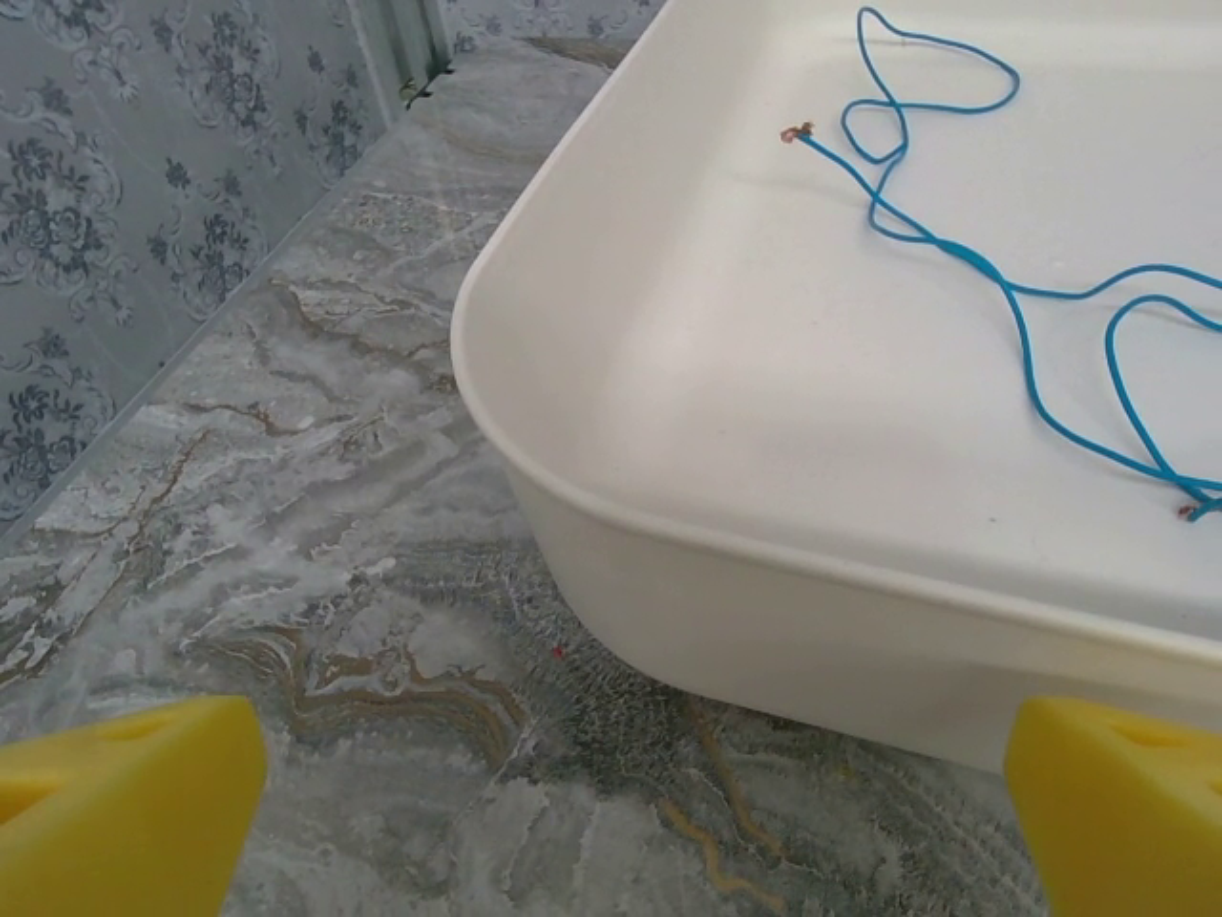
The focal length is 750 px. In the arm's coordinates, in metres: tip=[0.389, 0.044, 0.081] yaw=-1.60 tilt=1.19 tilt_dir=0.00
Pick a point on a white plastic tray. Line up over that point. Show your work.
White plastic tray: at (795, 488)
Going straight down, the gripper lands at: (653, 875)
Error right in the image ≈ 0.038 m
Error up in the image ≈ 0.088 m
Image right, in the arm's axes = (cos(yaw), sin(yaw)) = (cos(-1.60), sin(-1.60)) = (-0.029, -1.000)
Image up, in the arm's axes = (-sin(yaw), cos(yaw)) = (1.000, -0.029)
Move = error right × image right + error up × image up = 0.038 × (-0.029, -1.000) + 0.088 × (1.000, -0.029) = (0.087, -0.041) m
Goal = tip + move = (0.389, 0.044) + (0.087, -0.041) = (0.476, 0.003) m
Distance to move = √(0.087² + (-0.041)²) = 0.096 m
Already lined up (within 0.02 m)? 0.096 ≥ 0.02, so no
